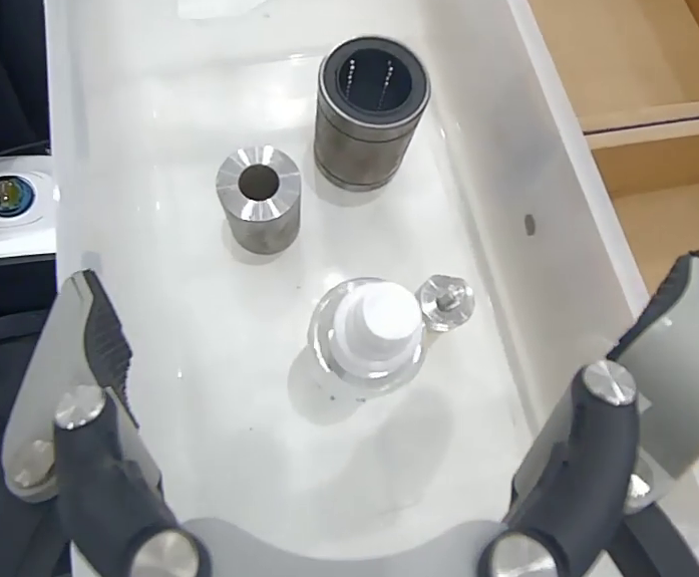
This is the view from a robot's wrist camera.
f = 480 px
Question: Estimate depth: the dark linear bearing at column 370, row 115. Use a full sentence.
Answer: The z-distance from the camera to the dark linear bearing at column 370, row 115 is 20.4 centimetres.

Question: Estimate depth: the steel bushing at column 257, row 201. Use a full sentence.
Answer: The z-distance from the camera to the steel bushing at column 257, row 201 is 22.9 centimetres.

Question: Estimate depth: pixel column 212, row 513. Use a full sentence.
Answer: The z-distance from the camera to pixel column 212, row 513 is 23.2 centimetres.

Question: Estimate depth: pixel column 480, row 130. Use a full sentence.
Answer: The z-distance from the camera to pixel column 480, row 130 is 24.3 centimetres.

